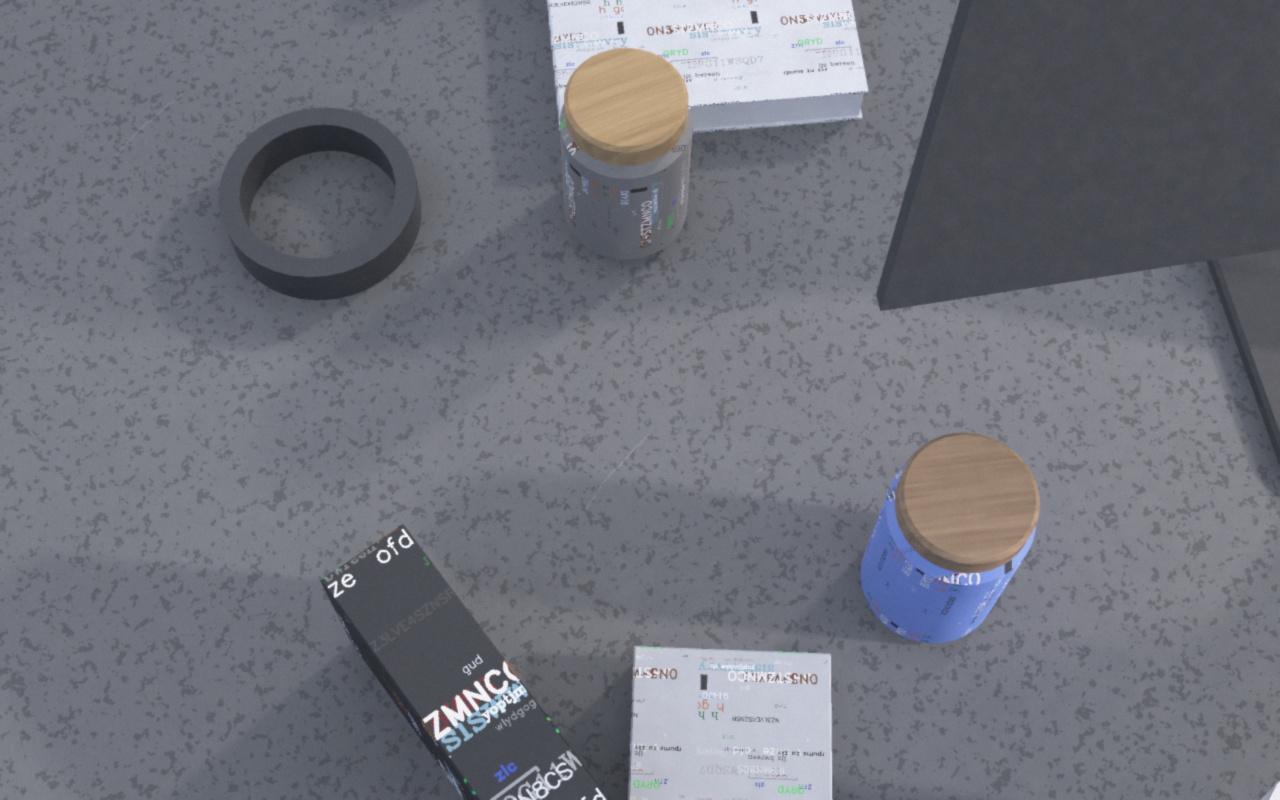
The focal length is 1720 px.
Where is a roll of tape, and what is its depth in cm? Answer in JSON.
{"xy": [299, 142], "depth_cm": 86.6}
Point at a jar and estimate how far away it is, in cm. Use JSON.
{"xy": [626, 153], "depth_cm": 76.4}
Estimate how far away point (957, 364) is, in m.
0.832
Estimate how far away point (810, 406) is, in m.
0.822
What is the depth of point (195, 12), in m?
0.913
